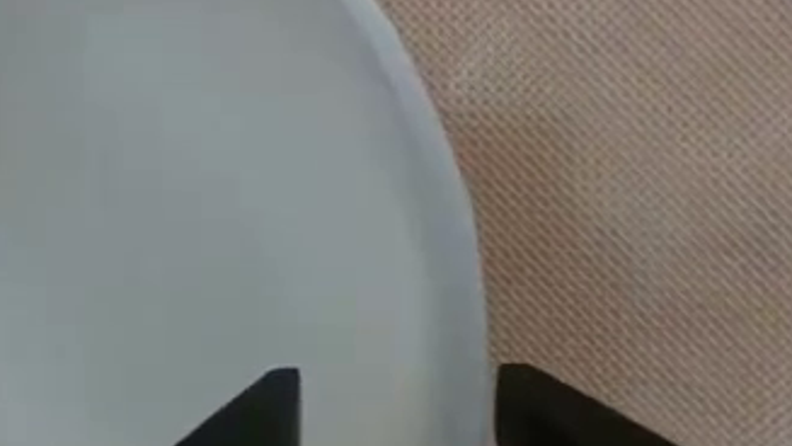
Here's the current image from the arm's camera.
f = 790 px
Operator: Is the white bowl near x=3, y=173 to your left, gripper-wise?
A. Yes
B. No
Robot: A. Yes
Operator: would 3.3 centimetres of forward travel leave the gripper short of the white bowl
A. No
B. Yes
Robot: B. Yes
